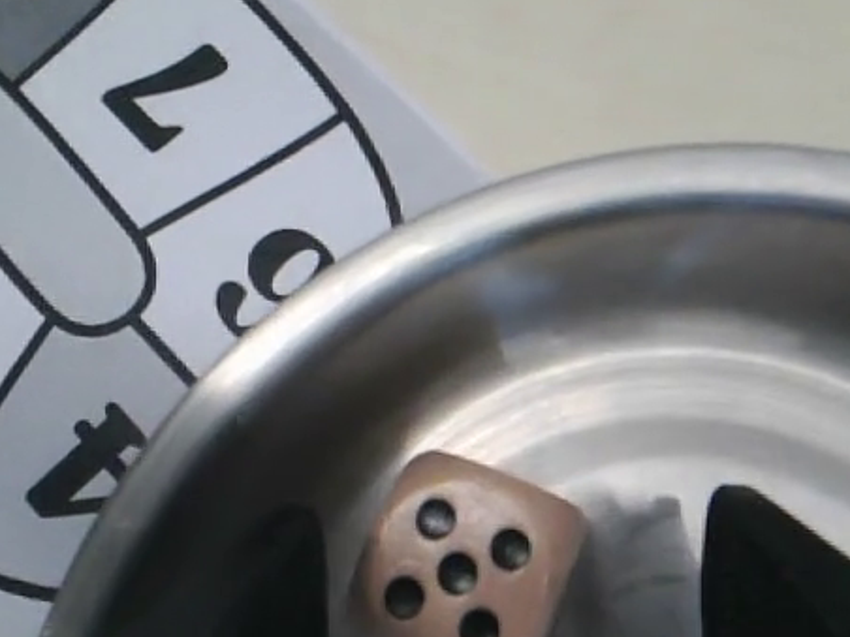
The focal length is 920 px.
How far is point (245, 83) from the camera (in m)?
0.183
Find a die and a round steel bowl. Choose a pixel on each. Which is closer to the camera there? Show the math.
Die: pixel (467, 562), depth ≈ 13.0 cm
Round steel bowl: pixel (839, 333), depth ≈ 15.3 cm
Compare the depths: 13.0 < 15.3
Closer to the camera: die
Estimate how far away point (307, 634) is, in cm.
10.8
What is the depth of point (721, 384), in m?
0.160
